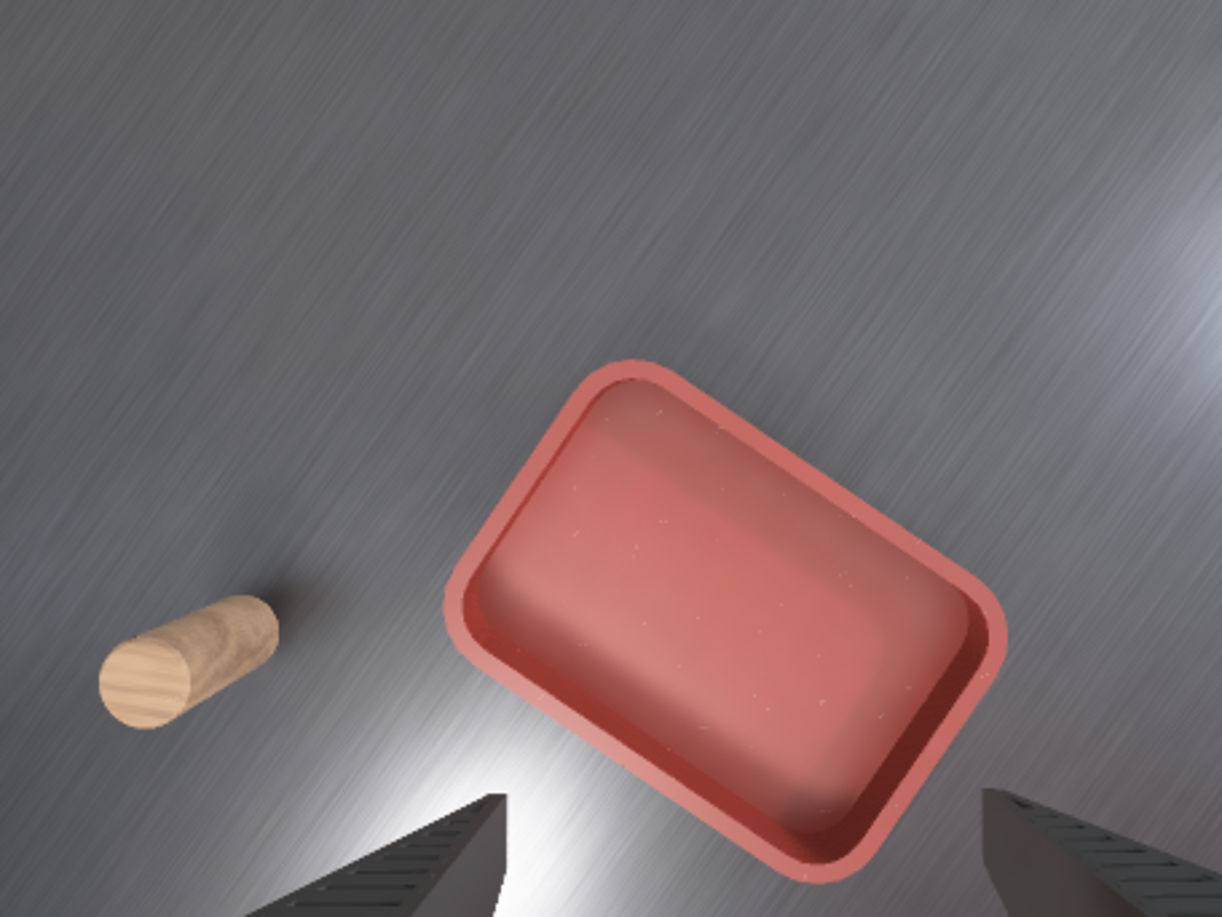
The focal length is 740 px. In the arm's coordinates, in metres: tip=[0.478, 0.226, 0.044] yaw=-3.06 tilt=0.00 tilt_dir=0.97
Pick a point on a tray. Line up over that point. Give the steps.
Tray: at (724, 620)
Going straight down, the gripper lands at: (717, 618)
Offset right in the image ≈ 0.003 m
Offset up in the image ≈ -0.001 m
Image right, in the arm's axes = (cos(yaw), sin(yaw)) = (cos(-3.06), sin(-3.06)) = (-0.997, -0.082)
Image up, in the arm's axes = (-sin(yaw), cos(yaw)) = (0.082, -0.997)
Move = offset right · image right + offset up · image up = 0.003 · (-0.997, -0.082) + (-0.001) · (0.082, -0.997) = (-0.003, 0.001) m
New position = tip + move = (0.478, 0.226) + (-0.003, 0.001) = (0.475, 0.227) m
Length of the move = √((-0.003)² + 0.001²) = 0.003 m
Lined up already (within 0.02 m)? 0.003 < 0.02, so yes
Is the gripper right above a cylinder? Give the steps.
Cylinder: at (186, 660)
Going straight down, the gripper lands at: (717, 618)
Offset right in the image ≈ -0.161 m
Offset up in the image ≈ 0.002 m
Image right, in the arm's axes = (cos(yaw), sin(yaw)) = (cos(-3.06), sin(-3.06)) = (-0.997, -0.082)
Image up, in the arm's axes = (-sin(yaw), cos(yaw)) = (0.082, -0.997)
Move = offset right · image right + offset up · image up = -0.161 · (-0.997, -0.082) + 0.002 · (0.082, -0.997) = (0.161, 0.011) m
New position = tip + move = (0.478, 0.226) + (0.161, 0.011) = (0.639, 0.237) m
Length of the move = √(0.161² + 0.011²) = 0.161 m
Lined up (within 0.02 m)? 0.161 ≥ 0.02, so no
